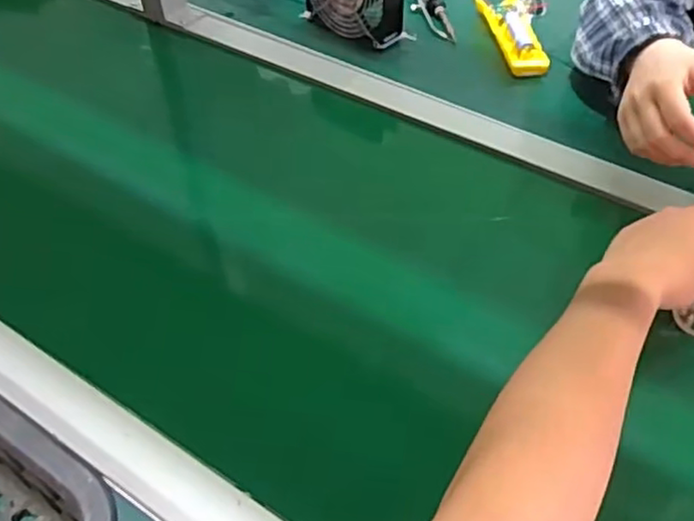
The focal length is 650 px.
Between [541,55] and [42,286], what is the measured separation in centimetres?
57.5

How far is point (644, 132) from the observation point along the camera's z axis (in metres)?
0.54

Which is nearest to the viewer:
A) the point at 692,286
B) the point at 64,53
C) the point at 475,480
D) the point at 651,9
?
the point at 475,480

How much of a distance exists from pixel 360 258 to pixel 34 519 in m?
0.51

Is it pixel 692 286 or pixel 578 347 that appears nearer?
pixel 578 347

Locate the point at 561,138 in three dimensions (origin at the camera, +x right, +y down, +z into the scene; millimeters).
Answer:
(220, -125, 664)

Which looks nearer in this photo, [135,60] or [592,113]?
[592,113]

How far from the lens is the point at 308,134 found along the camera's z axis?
812 mm

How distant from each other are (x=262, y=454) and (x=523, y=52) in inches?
20.95

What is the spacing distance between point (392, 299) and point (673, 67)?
432 millimetres

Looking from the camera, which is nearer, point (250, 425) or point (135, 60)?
point (250, 425)

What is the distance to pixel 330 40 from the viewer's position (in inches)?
30.10

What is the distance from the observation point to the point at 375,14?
0.74 m

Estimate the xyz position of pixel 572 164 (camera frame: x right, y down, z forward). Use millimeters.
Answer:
(222, -94, 633)

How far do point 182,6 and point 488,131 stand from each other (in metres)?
0.40

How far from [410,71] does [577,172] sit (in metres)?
0.23

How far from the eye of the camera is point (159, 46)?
0.84m

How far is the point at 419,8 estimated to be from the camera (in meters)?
0.81

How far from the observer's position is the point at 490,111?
702 millimetres

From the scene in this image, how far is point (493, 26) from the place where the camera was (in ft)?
2.52

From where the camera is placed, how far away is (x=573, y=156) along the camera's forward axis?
638 millimetres

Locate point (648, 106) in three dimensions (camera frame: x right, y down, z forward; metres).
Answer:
(0.248, -0.126, 0.529)

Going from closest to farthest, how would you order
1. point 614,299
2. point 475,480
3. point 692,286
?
point 475,480 < point 614,299 < point 692,286
